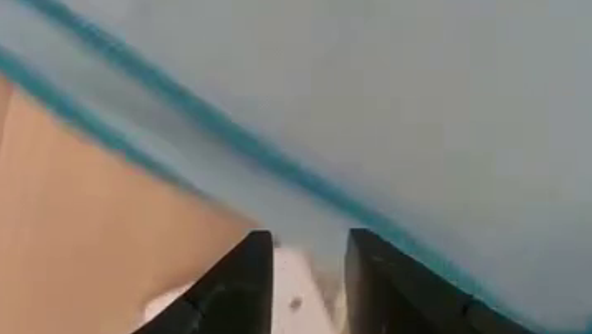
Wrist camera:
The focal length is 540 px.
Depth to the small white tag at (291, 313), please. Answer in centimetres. Roughly 15.9cm from the viewpoint.
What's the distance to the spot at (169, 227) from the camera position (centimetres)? 15.7cm.
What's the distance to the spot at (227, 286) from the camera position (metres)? Roughly 0.077m.
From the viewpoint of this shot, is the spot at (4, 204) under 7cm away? No
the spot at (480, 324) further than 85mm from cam No
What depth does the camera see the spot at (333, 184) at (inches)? 6.4in or so.
